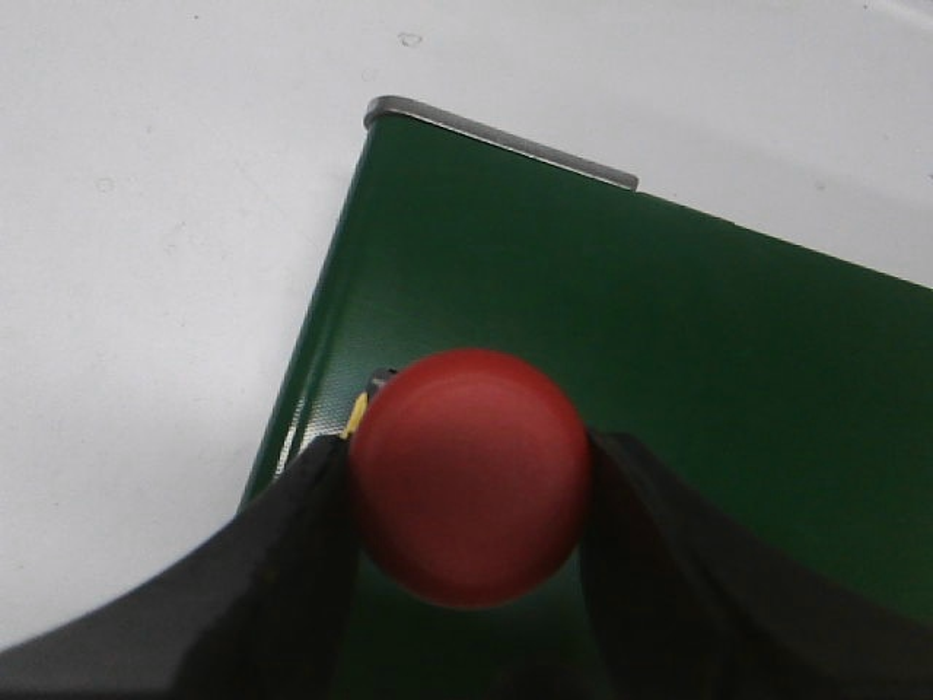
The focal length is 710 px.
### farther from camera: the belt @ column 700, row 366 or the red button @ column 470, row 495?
The belt.

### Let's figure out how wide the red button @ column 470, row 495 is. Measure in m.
0.038 m.

